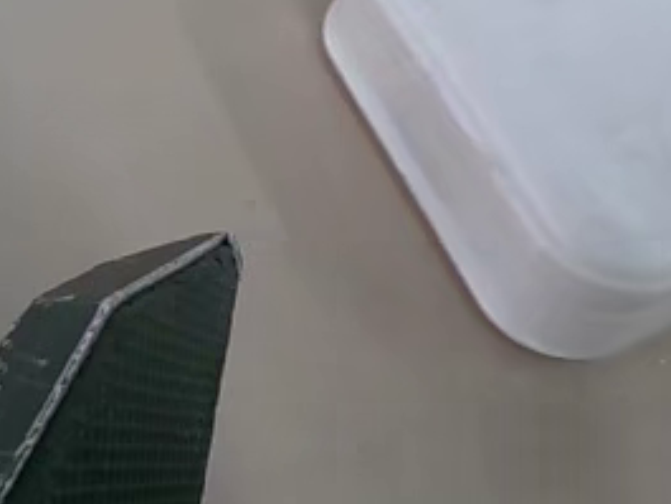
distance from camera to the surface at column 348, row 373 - 0.15 m
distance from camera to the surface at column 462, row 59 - 0.16 m
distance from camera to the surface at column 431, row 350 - 0.16 m
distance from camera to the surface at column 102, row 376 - 0.07 m
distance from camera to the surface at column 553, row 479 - 0.15 m
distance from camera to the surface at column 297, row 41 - 0.19 m
